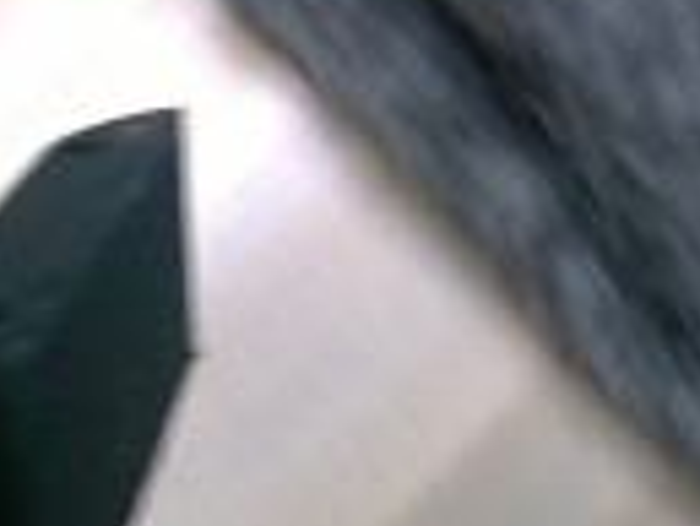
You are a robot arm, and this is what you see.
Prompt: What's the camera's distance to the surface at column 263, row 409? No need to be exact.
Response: 0.15 m, roughly.

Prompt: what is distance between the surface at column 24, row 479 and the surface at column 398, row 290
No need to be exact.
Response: The distance is about 0.08 m.

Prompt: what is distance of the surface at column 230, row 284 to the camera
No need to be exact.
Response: Maybe 0.15 m.

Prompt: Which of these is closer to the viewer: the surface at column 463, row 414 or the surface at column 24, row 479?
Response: That would be the surface at column 24, row 479.

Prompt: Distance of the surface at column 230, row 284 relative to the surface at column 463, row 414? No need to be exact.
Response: The distance is about 0.03 m.

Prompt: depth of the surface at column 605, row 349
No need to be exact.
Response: It's 0.15 m away.

